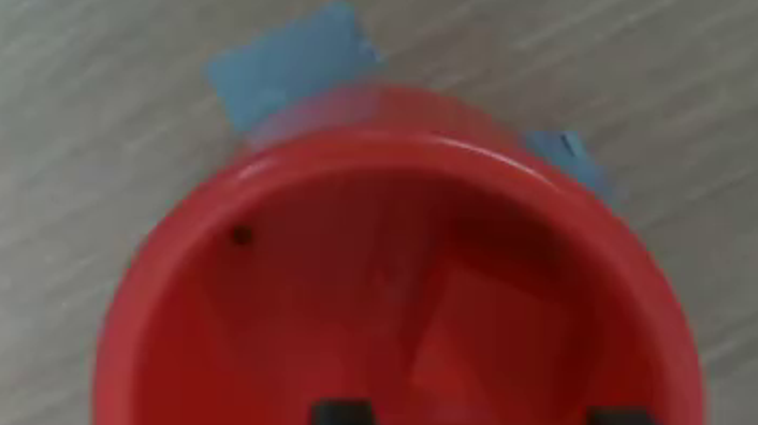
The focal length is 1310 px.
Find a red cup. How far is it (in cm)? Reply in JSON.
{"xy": [385, 254], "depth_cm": 27.4}
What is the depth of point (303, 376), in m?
0.279
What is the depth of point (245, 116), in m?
0.278
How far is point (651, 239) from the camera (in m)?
0.274
